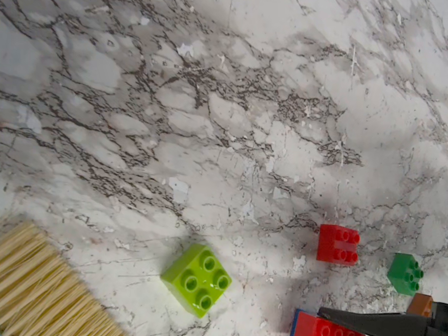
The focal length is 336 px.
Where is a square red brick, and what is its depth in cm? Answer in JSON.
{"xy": [337, 244], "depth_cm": 29.5}
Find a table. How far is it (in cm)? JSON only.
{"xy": [140, 46], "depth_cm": 21.3}
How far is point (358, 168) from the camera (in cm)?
34.7
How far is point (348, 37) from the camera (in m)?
0.342
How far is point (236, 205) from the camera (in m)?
0.255
